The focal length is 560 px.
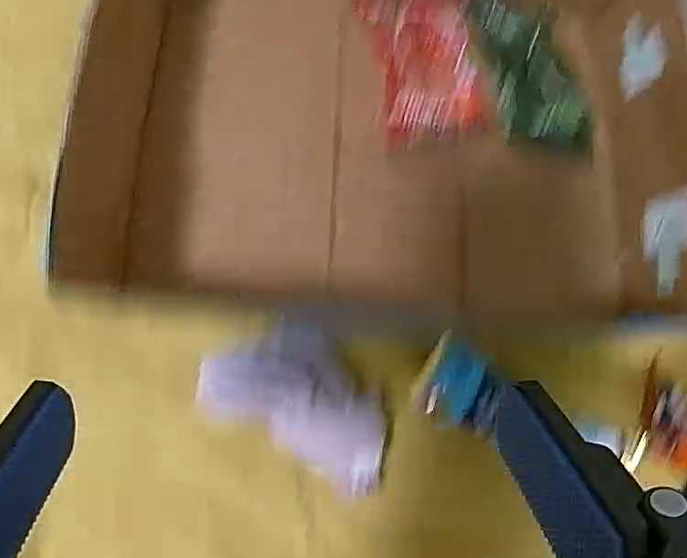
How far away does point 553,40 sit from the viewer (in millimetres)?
317

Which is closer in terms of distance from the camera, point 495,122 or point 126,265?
point 126,265

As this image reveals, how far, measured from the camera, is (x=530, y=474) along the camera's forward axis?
0.097 meters

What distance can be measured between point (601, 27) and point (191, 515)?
427mm

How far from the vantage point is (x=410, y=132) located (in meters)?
0.327

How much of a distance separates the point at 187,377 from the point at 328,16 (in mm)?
242

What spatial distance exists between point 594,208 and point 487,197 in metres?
0.080

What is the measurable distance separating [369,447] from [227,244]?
13.3 centimetres

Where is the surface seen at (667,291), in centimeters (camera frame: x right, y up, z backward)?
(19.8, -1.2, -30.1)

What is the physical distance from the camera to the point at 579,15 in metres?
0.355

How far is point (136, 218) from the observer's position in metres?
0.296

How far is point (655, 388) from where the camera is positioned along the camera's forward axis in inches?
12.96

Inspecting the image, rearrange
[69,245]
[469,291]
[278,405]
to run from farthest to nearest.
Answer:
[469,291], [278,405], [69,245]

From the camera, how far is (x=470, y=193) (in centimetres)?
33.1

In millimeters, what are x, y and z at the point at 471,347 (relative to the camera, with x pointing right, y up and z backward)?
(74, -40, -314)

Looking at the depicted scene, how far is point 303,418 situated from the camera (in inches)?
10.62

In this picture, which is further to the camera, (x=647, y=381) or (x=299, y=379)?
(x=647, y=381)

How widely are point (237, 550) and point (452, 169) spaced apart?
0.829ft

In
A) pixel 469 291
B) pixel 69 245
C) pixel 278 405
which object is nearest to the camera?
pixel 69 245

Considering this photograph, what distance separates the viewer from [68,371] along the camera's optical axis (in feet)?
0.916

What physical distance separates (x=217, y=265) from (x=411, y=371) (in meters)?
0.122

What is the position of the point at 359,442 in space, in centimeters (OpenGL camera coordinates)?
(0.9, -8.2, -27.1)

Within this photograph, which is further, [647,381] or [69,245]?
[647,381]
